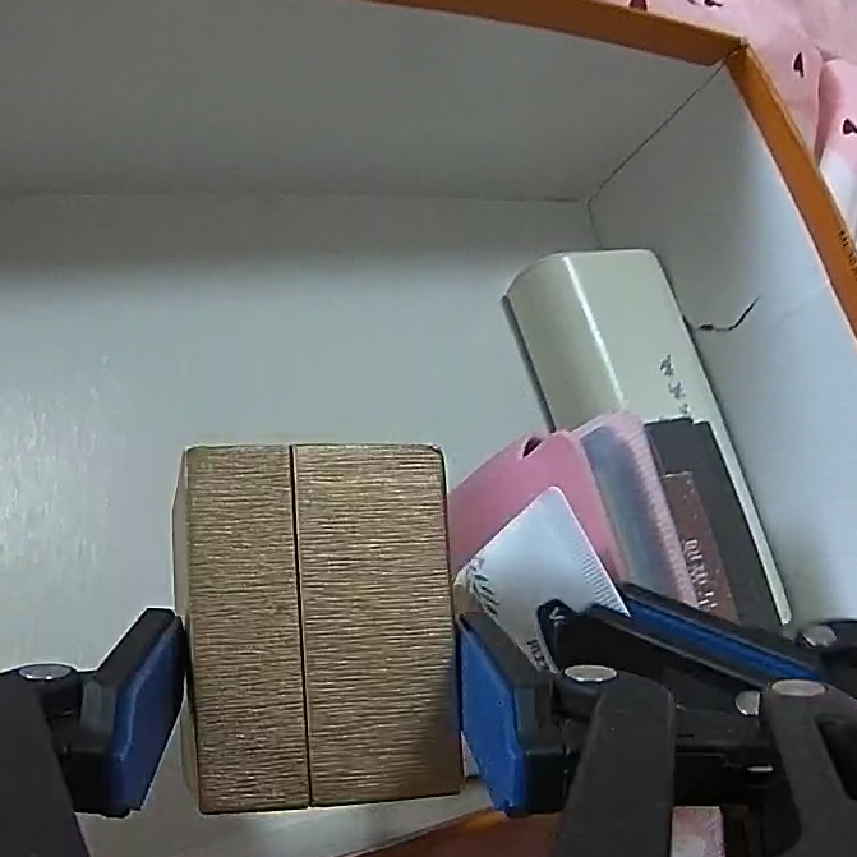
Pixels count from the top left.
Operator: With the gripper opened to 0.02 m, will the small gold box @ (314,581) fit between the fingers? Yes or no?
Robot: No
